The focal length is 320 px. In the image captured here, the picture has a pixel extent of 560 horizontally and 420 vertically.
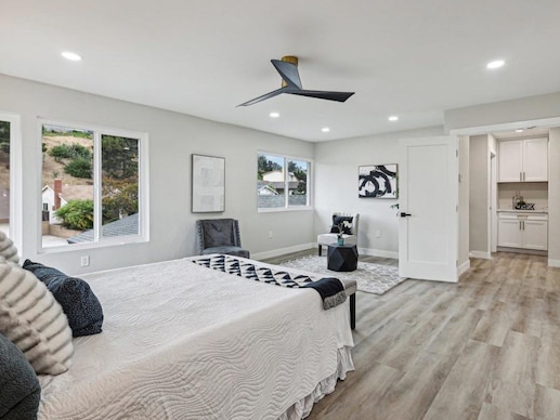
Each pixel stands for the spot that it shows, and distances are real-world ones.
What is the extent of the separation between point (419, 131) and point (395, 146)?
0.53m

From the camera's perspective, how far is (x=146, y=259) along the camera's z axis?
4.56m

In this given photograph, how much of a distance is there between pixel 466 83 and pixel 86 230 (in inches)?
188

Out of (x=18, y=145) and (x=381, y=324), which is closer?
(x=381, y=324)

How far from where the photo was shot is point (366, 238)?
21.5ft

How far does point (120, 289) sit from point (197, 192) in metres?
3.00

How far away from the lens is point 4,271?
46.8 inches

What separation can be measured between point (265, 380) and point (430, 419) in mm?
983

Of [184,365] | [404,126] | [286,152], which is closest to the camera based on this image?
[184,365]

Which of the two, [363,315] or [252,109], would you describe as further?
[252,109]

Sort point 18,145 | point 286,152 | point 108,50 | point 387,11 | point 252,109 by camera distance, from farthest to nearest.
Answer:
point 286,152
point 252,109
point 18,145
point 108,50
point 387,11

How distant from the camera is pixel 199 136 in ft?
16.8

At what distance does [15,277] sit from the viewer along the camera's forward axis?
1210 millimetres

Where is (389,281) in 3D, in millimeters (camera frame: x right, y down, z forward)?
(1535, 1002, 4392)

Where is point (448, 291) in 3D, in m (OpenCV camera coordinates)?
(2.15, 1.04, 3.94)

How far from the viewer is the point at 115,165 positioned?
4.37 meters

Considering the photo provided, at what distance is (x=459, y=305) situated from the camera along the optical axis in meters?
3.45

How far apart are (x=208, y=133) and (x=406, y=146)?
10.2 feet

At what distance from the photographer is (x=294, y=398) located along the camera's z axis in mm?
1762

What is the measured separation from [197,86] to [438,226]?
11.9 ft

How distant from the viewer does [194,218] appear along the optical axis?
16.7 feet

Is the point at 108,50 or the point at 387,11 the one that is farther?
the point at 108,50

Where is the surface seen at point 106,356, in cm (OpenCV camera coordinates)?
(-68, 58, 134)
